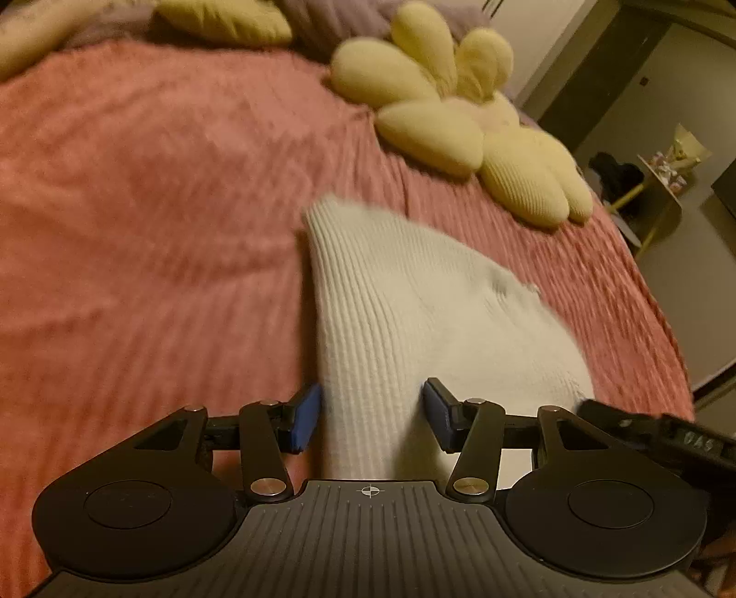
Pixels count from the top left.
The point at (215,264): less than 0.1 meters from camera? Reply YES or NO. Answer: NO
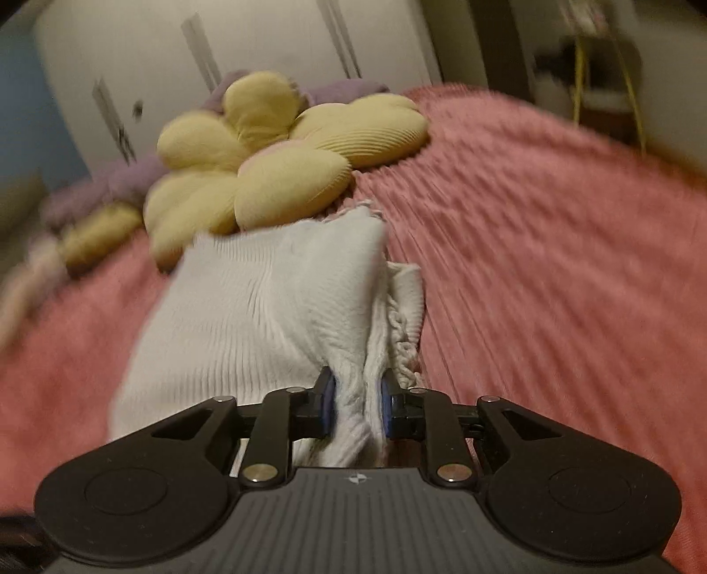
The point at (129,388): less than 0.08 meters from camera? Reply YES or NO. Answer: NO
